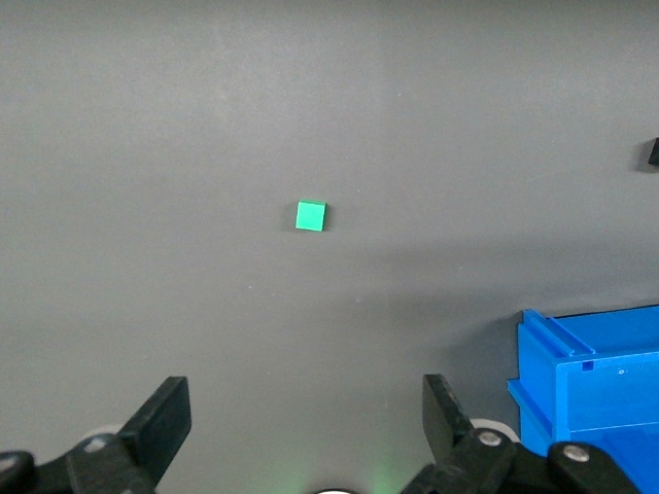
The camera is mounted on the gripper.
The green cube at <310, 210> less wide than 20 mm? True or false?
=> False
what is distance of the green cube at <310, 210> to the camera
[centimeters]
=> Roughly 55.3 cm
